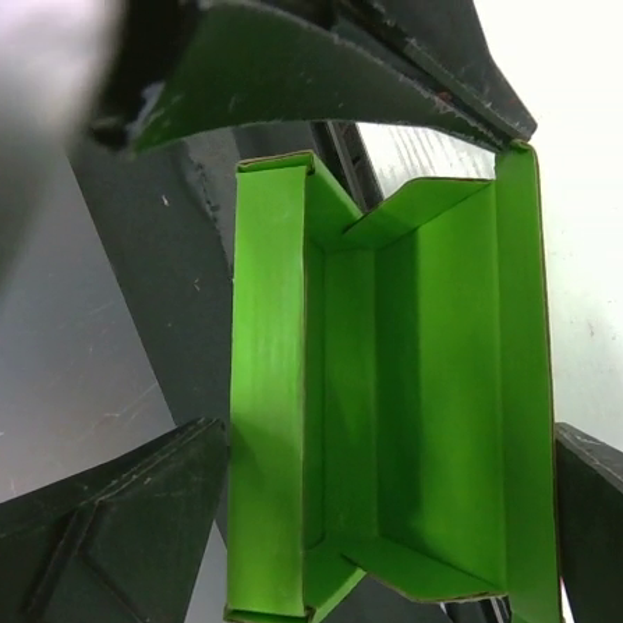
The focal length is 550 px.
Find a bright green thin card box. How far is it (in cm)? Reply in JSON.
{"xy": [393, 407], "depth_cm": 20.0}
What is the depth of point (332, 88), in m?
0.089
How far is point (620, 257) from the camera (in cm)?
19.6
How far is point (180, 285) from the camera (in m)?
0.268
